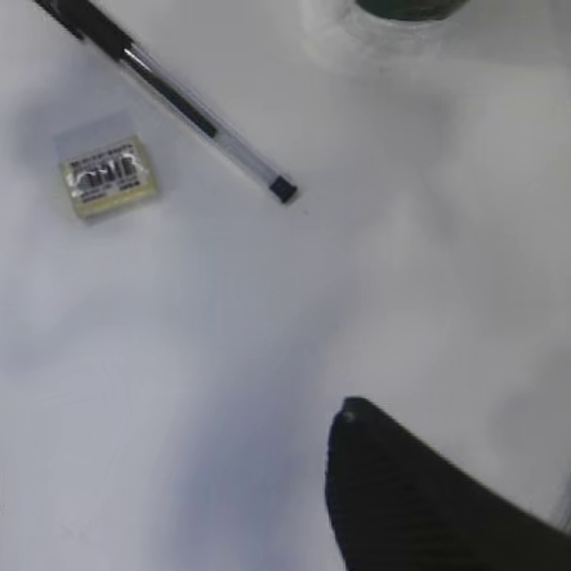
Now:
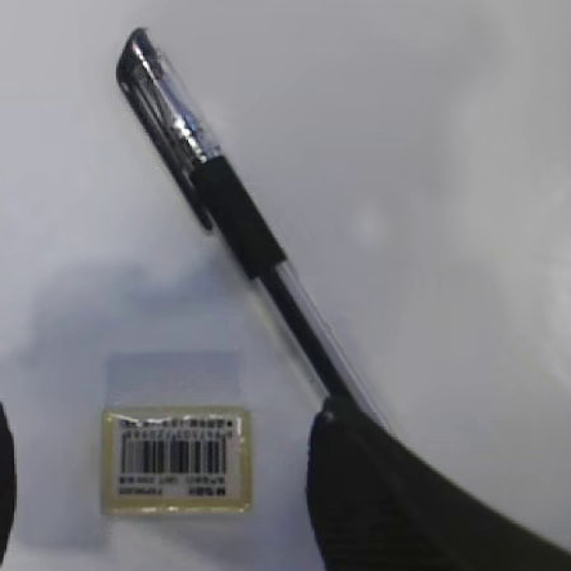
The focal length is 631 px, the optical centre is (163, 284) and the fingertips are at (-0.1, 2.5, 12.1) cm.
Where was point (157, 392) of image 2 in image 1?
[84, 143]
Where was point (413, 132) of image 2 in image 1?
out of view
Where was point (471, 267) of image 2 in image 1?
out of view
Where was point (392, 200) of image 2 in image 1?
out of view
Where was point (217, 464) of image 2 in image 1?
[130, 169]
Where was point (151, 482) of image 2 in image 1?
[98, 191]
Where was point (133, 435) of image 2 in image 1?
[79, 169]
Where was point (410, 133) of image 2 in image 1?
out of view
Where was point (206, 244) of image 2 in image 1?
[84, 50]
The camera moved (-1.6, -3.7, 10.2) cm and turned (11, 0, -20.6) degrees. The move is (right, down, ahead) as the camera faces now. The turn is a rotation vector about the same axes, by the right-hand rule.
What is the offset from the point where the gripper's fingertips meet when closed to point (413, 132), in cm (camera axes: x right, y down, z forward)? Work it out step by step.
Same point in image 1: out of view, so can't triangulate
Depth by eye ≈ 16.0 cm
Right of the camera = (x - centre x) * depth / focal length = (413 - 163) * 16.0 / 631 = 6.3 cm
Down from the camera = (y - centre y) * depth / focal length = (132 - 284) * 16.0 / 631 = -3.9 cm
Offset = (right, down, depth) - fingertips = (6.3, -3.9, 16.0) - (-0.1, 2.5, 12.1) = (6.4, -6.4, 3.9) cm
Between the fingers? no
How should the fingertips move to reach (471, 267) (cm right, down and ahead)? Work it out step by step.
Same point in image 1: out of view, so can't triangulate
Depth by eye ≈ 15.4 cm
Right of the camera = (x - centre x) * depth / focal length = (471 - 163) * 15.4 / 631 = 7.5 cm
Down from the camera = (y - centre y) * depth / focal length = (267 - 284) * 15.4 / 631 = -0.4 cm
Offset = (right, down, depth) - fingertips = (7.5, -0.4, 15.4) - (-0.1, 2.5, 12.1) = (7.6, -2.9, 3.3) cm
Between the fingers? no
